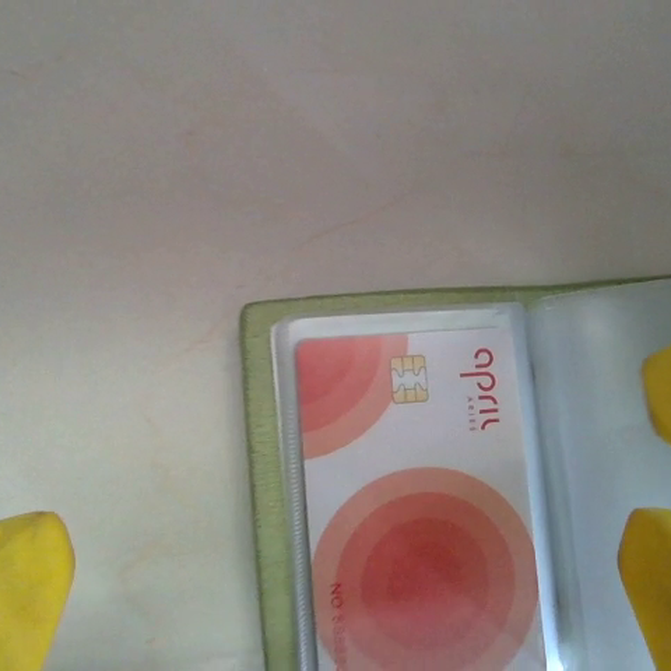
[request] right of the claw: the olive-green card holder located at (253, 463)?
[reply] No
[request] Give the lateral move that would center the gripper on the white credit card located at (425, 531). Give it in millimetres.
[reply] 21 right
[request] In the approach direction, what's the distance between the fingertips and the olive-green card holder located at (253, 463) in millimetres? Number only.
[reply] 44
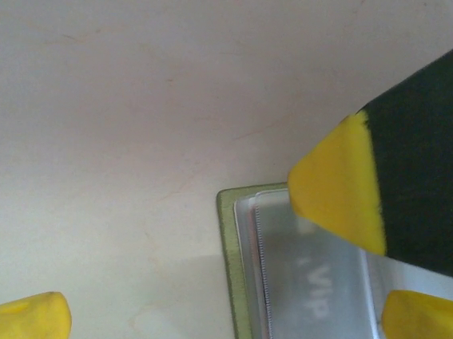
[request] right of the claw: the top sleeve located at (316, 316)?
[reply] Yes
[request] In the approach direction, what's the distance between the fingertips and the top sleeve located at (316, 316) in millimetres? Number only.
[reply] 40
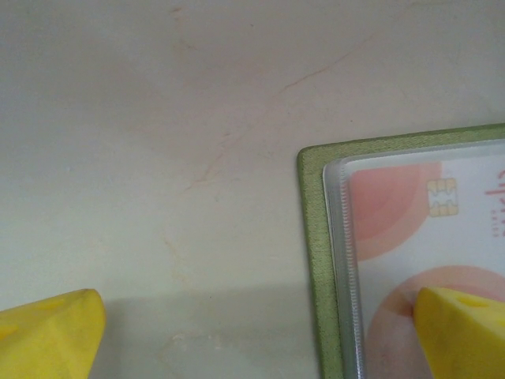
[request] right of the claw: the sleeve located at (347, 260)?
[reply] Yes
[request] In the approach direction, what's the distance between the fingertips and the filed card located at (394, 209) in millimetres? Number only.
[reply] 13
